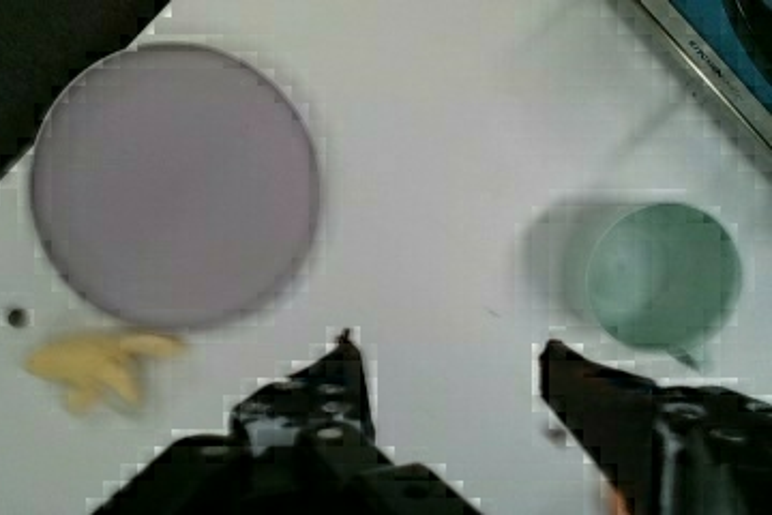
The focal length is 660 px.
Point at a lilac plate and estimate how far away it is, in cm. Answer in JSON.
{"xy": [174, 183], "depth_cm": 52.3}
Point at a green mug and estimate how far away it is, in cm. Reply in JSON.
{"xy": [663, 275], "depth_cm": 54.9}
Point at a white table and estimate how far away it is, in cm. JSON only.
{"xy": [432, 138], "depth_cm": 56.1}
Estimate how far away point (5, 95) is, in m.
1.249
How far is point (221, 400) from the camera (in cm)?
55.0
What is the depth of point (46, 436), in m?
0.543
